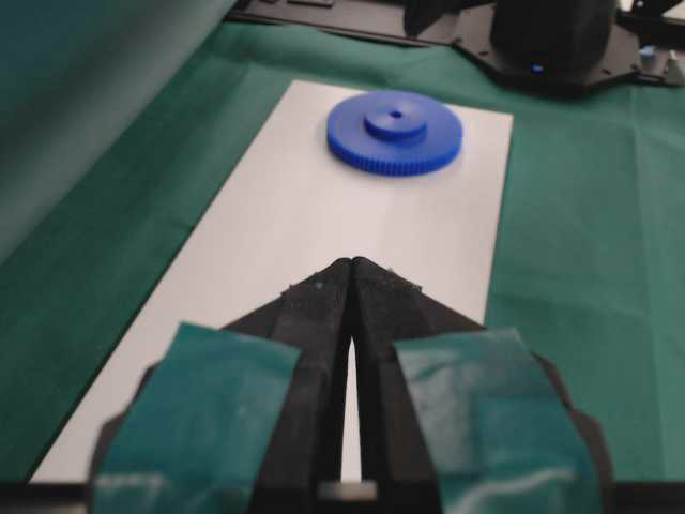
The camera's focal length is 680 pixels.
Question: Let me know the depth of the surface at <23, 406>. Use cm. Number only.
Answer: 36.8

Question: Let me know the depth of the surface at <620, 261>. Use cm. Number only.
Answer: 47.3

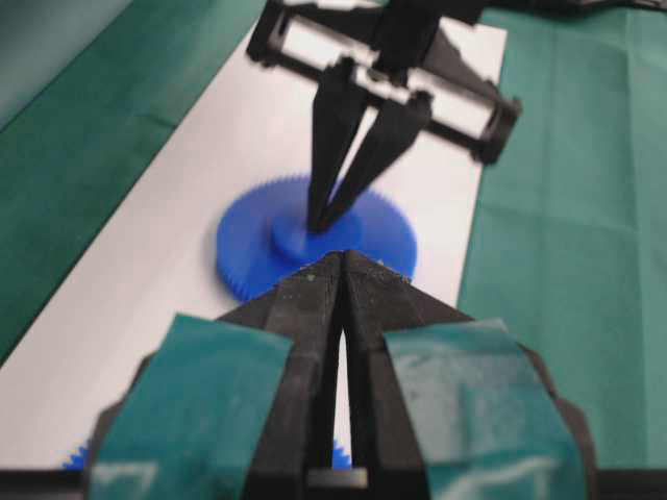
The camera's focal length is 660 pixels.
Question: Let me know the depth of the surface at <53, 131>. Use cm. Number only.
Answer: 44.2

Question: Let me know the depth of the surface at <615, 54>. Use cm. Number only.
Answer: 57.4

